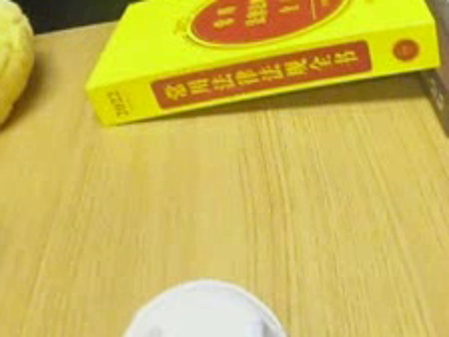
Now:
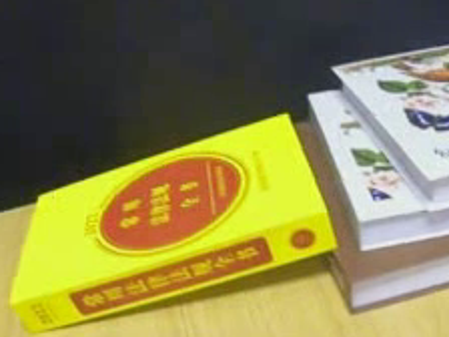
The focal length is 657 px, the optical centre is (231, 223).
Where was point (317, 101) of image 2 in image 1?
out of view
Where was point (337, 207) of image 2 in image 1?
[445, 29]
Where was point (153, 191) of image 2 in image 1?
[251, 0]
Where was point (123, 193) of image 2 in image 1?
[218, 1]
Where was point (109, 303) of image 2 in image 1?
[191, 98]
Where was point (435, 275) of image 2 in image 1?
out of view
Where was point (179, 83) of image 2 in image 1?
out of view
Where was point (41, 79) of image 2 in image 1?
out of view
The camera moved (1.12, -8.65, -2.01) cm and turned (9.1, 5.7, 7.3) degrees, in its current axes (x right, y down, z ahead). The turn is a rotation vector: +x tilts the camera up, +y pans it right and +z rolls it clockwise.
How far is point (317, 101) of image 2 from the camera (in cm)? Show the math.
Same point in image 1: out of view, so can't triangulate
Estimated depth ≈ 64.7 cm
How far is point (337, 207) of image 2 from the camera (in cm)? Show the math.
Same point in image 1: (445, 29)
Lens distortion: too large to triangulate
Estimated depth ≈ 51.4 cm
